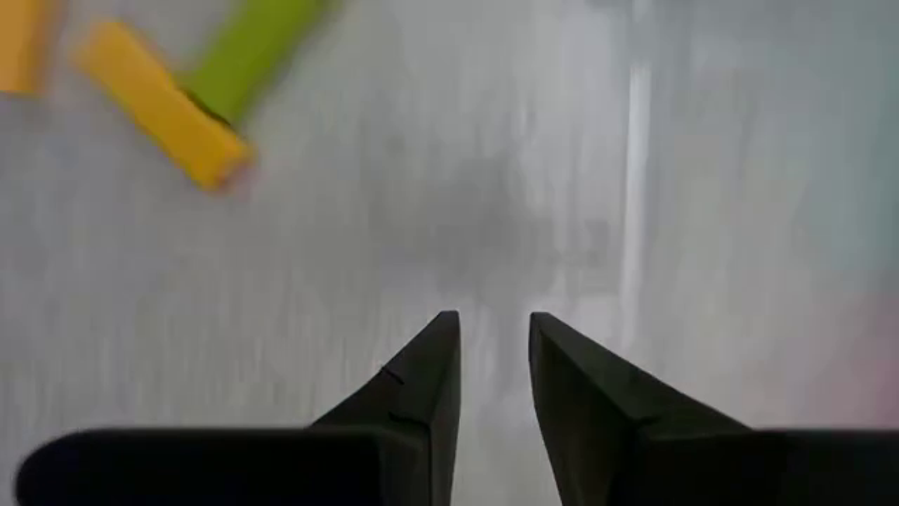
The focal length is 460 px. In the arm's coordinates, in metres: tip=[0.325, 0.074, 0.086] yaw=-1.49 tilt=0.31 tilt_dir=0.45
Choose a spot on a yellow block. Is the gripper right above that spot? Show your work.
Yellow block: at (114, 56)
Where the gripper would land: (497, 285)
Offset right in the picture ≈ -0.152 m
Offset up in the picture ≈ 0.093 m
Picture right, in the arm's axes = (cos(yaw), sin(yaw)) = (cos(-1.49), sin(-1.49)) = (0.081, -0.997)
Picture up, in the arm's axes = (-sin(yaw), cos(yaw)) = (0.997, 0.081)
Move = offset right × picture right + offset up × picture up = -0.152 × (0.081, -0.997) + 0.093 × (0.997, 0.081) = (0.080, 0.159) m
New position = tip + move = (0.325, 0.074) + (0.080, 0.159) = (0.405, 0.233) m
Distance to move = √(0.080² + 0.159²) = 0.178 m
Lined up (within 0.02 m)? 0.178 ≥ 0.02, so no
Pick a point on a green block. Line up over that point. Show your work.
Green block: at (257, 40)
Where the gripper would land: (497, 285)
Offset right in the picture ≈ -0.092 m
Offset up in the picture ≈ 0.096 m
Picture right, in the arm's axes = (cos(yaw), sin(yaw)) = (cos(-1.49), sin(-1.49)) = (0.081, -0.997)
Picture up, in the arm's axes = (-sin(yaw), cos(yaw)) = (0.997, 0.081)
Move = offset right × picture right + offset up × picture up = -0.092 × (0.081, -0.997) + 0.096 × (0.997, 0.081) = (0.088, 0.100) m
New position = tip + move = (0.325, 0.074) + (0.088, 0.100) = (0.413, 0.174) m
Distance to move = √(0.088² + 0.100²) = 0.133 m
Lined up before the move (within 0.02 m)? 0.133 ≥ 0.02, so no
